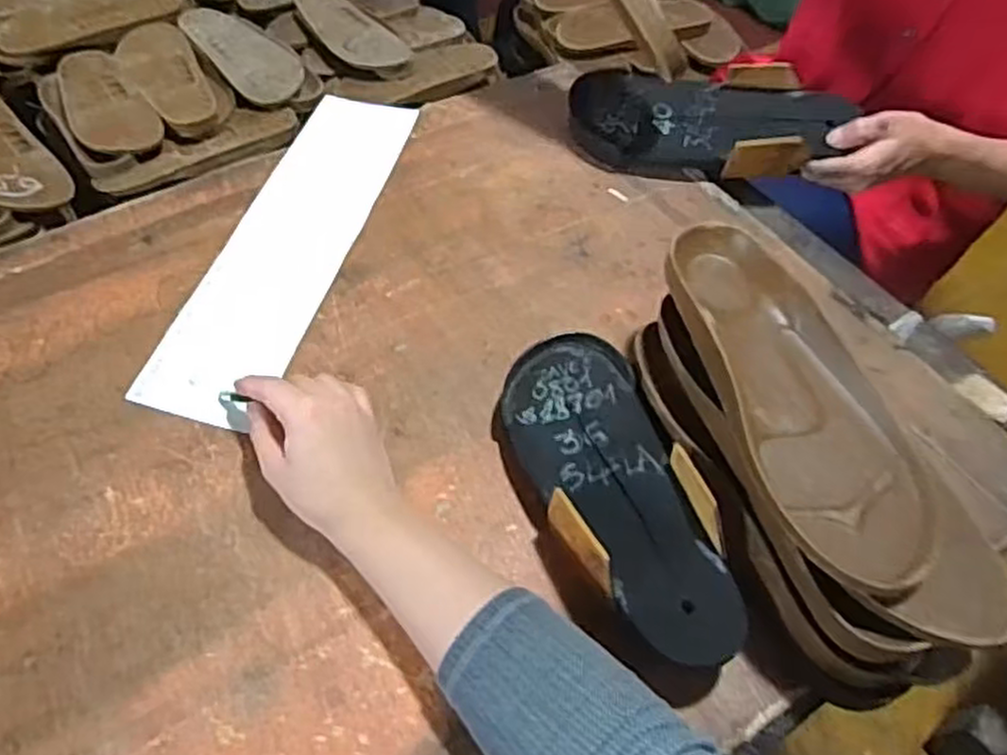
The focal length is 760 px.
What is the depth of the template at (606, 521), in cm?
48.3
